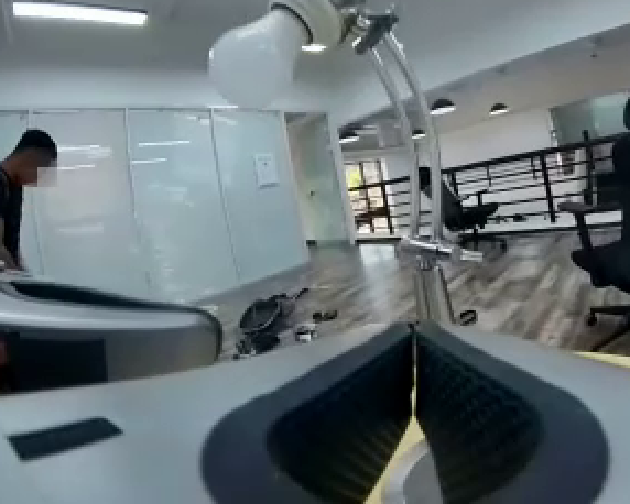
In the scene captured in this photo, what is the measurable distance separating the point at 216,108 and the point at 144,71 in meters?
1.090

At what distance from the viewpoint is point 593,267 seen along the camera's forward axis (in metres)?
1.137

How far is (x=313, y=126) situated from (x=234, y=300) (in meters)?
3.111

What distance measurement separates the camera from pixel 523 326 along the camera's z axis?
1.743m

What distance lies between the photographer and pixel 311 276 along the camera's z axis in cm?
430.6

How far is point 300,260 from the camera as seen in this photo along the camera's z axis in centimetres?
531.0

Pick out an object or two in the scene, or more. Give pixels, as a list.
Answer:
- lamp [333, 25]

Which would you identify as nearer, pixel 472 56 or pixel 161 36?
pixel 472 56

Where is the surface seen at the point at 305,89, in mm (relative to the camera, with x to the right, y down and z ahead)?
(-264, -2683, 5206)

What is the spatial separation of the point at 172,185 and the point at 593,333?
4.499m

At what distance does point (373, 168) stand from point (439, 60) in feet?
7.792

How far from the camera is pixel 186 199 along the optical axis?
171.57 inches

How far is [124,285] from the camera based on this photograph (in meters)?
3.991

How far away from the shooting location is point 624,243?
96.3 centimetres

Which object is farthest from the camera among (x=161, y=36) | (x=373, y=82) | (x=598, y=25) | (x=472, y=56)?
(x=373, y=82)

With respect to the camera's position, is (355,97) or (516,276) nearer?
(516,276)

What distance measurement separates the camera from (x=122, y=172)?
3.895 meters

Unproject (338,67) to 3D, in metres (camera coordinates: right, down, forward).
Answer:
(0.284, -3.184, 5.231)
